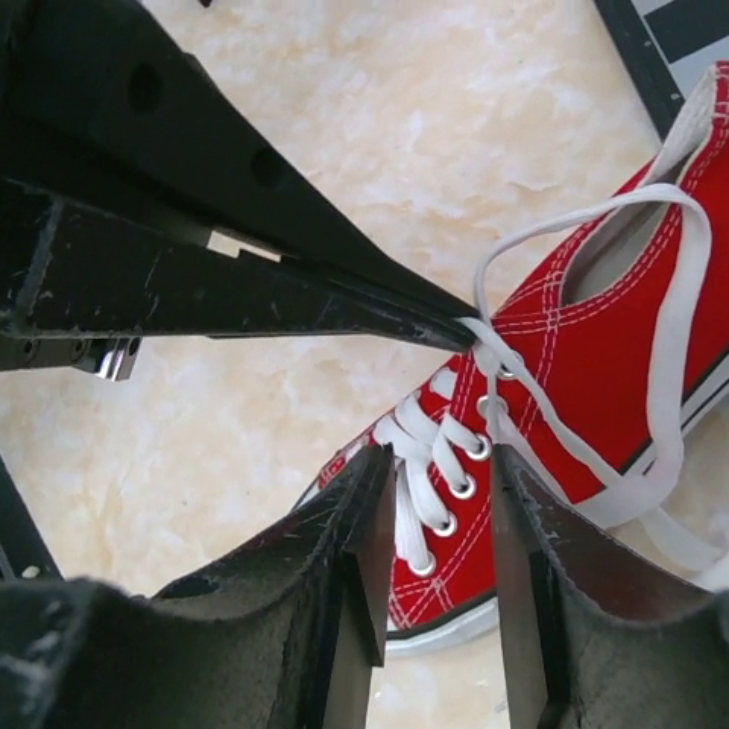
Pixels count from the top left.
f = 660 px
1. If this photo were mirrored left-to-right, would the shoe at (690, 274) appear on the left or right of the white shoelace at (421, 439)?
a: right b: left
b
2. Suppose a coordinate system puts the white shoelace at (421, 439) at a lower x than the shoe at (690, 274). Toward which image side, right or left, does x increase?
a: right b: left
a
